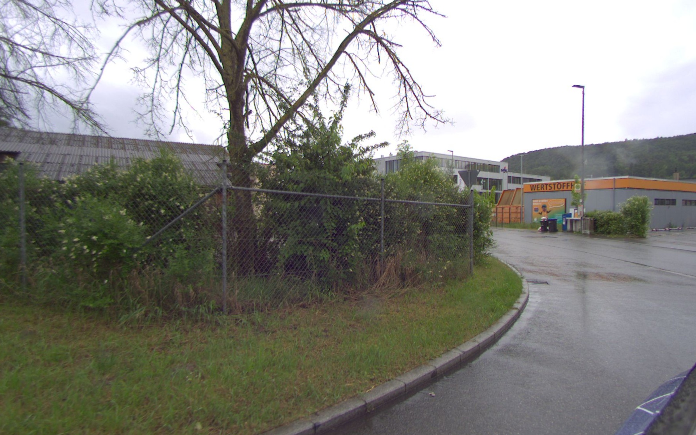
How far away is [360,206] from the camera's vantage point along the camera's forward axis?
7.03m

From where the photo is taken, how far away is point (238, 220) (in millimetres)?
6933

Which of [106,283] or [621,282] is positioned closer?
[106,283]

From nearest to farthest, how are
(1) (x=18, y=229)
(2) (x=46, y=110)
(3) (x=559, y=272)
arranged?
(1) (x=18, y=229) → (2) (x=46, y=110) → (3) (x=559, y=272)

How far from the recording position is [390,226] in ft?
26.1

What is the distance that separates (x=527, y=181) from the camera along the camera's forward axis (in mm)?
43171

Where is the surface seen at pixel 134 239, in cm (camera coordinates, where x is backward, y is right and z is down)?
(-529, -296, 29)

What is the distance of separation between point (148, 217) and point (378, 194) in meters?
4.17

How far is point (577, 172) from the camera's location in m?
32.7

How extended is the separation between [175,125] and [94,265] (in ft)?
11.7

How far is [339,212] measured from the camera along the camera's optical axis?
653 centimetres

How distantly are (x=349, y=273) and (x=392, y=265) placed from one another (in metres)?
0.95

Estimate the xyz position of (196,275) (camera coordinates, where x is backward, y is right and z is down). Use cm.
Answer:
(-525, -208, 77)

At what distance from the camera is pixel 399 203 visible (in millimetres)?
7979

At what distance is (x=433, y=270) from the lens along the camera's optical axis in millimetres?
8317

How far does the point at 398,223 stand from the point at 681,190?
46088mm

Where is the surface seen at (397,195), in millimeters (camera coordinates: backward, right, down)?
(-7461, 951, -409)

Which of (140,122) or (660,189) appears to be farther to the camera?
(660,189)

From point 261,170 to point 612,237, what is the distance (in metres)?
24.5

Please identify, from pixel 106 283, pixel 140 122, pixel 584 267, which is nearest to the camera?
pixel 106 283

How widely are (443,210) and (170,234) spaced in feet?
20.8

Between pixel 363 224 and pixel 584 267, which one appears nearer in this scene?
pixel 363 224

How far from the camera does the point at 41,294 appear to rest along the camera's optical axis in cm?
509
